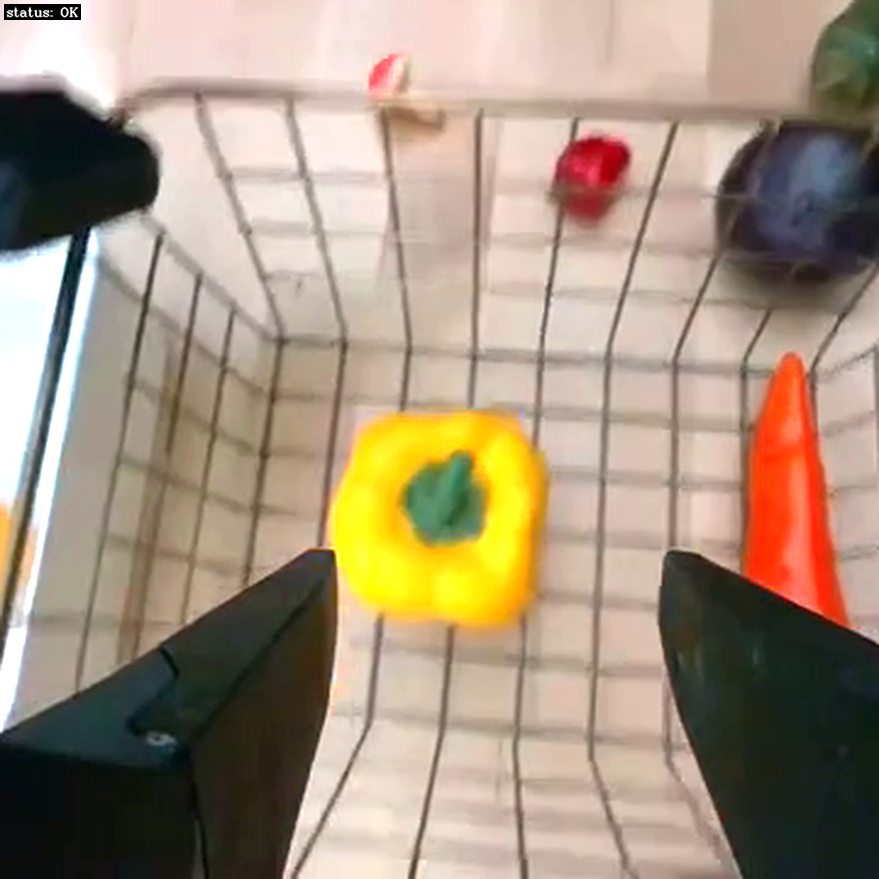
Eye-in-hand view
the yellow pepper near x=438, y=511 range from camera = 9.7 inches
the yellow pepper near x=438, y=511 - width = 2.5 inches
